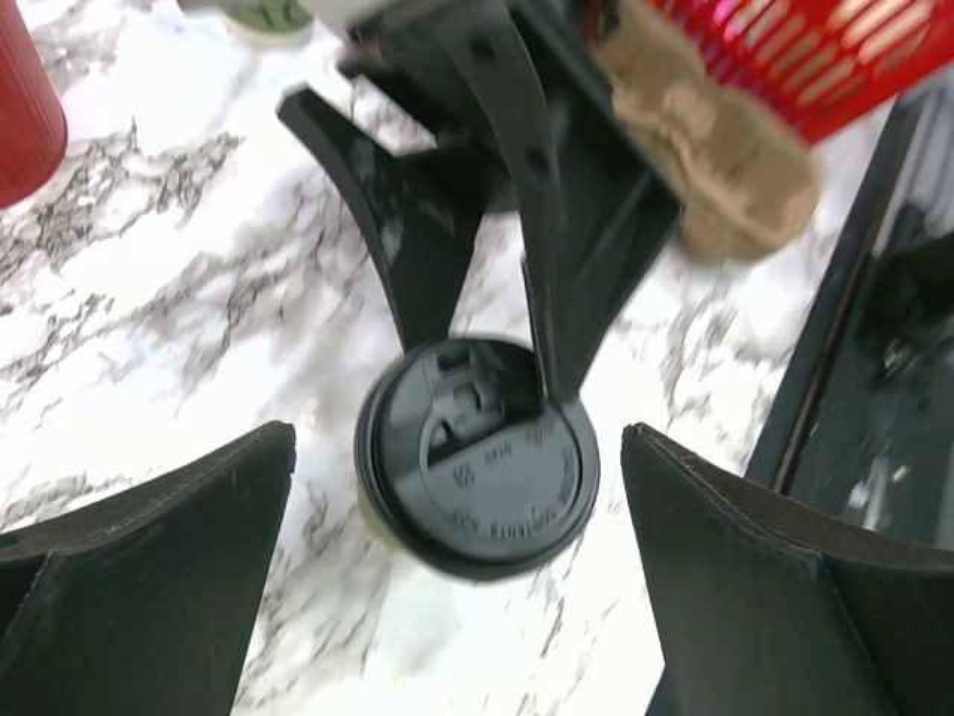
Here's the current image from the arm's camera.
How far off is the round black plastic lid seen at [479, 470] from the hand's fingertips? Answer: roughly 51 mm
